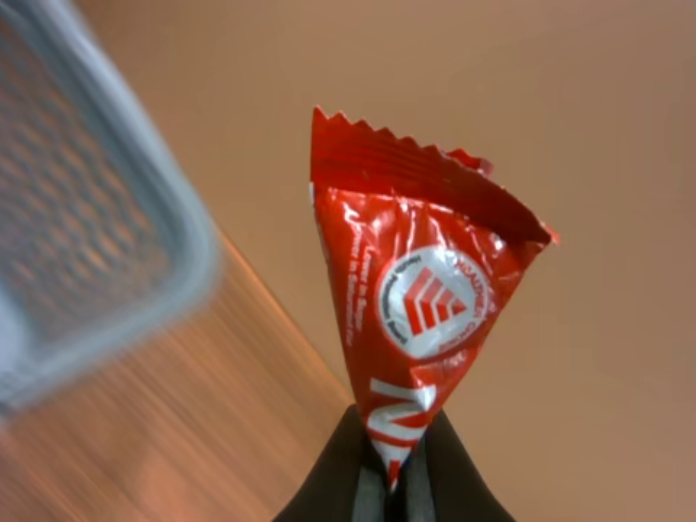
> Work out how far the spot at pixel (184, 377) is from the camera's viewpoint. Measure in inches.
23.8 inches
> Given the spot at pixel (512, 402) and the spot at pixel (60, 434), return the one farther from the camera.
the spot at pixel (512, 402)
> What distance separates the spot at pixel (32, 266) from the camera? Measure in inches.
17.4 inches
